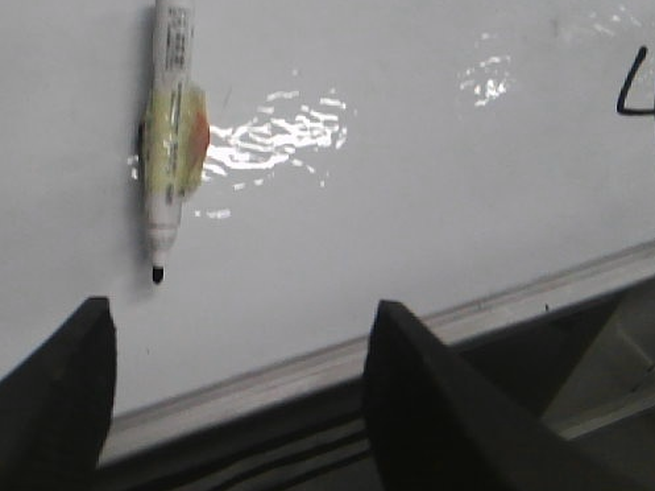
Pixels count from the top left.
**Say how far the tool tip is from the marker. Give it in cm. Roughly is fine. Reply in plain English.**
The distance from the fingertips to the marker is 15 centimeters.

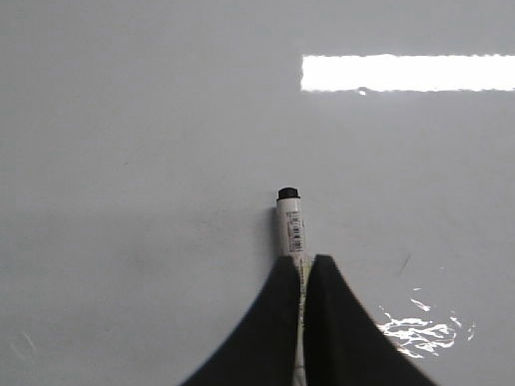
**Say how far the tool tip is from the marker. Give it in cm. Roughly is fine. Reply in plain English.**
The distance from the fingertips to the marker is 20 centimeters.

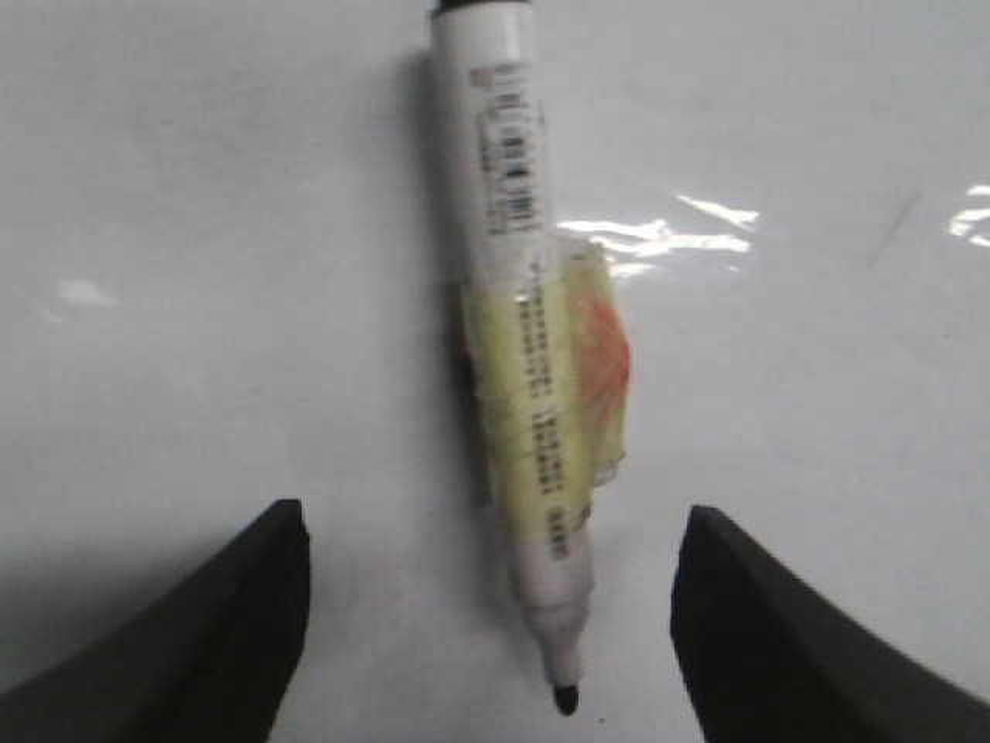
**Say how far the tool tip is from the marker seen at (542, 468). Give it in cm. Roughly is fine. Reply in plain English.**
The distance from the fingertips to the marker is 2 centimeters.

